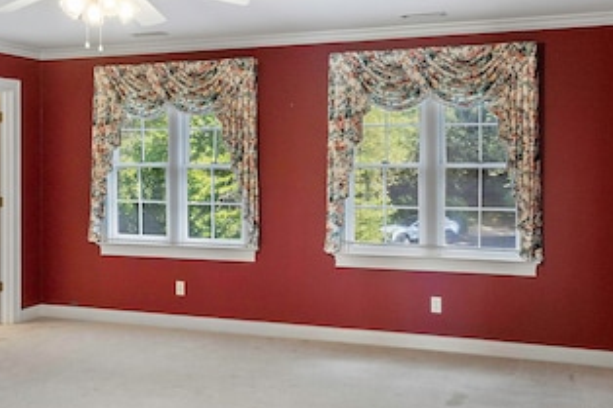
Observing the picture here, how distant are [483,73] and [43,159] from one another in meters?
3.85

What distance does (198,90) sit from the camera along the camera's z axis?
22.9ft

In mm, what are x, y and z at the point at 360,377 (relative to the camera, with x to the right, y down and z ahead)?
(349, 1154, 5594)

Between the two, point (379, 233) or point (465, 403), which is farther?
point (379, 233)

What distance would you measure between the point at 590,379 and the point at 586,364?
451 millimetres

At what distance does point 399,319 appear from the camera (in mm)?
6611

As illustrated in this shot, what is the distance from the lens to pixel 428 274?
6530mm

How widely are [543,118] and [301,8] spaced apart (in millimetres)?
1923

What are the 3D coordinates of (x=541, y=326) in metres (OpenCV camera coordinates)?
(1.68, 0.90, 6.31)

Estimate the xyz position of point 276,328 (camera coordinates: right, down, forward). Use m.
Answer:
(-0.25, 1.04, 6.92)

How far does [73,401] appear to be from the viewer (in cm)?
481

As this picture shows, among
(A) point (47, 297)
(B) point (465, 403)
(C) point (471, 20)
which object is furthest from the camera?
(A) point (47, 297)

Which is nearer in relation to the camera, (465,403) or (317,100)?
(465,403)

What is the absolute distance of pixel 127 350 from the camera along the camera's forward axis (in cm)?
621

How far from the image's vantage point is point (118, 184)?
24.5 feet

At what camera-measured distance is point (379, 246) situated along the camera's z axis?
264 inches

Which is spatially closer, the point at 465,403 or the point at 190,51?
the point at 465,403

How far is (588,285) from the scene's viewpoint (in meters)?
6.19

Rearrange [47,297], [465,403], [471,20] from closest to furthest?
[465,403] < [471,20] < [47,297]

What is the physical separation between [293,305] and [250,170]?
115 cm

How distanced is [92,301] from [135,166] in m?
1.29

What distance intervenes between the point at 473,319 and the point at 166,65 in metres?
3.21

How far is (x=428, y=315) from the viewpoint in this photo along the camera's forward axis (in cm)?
654
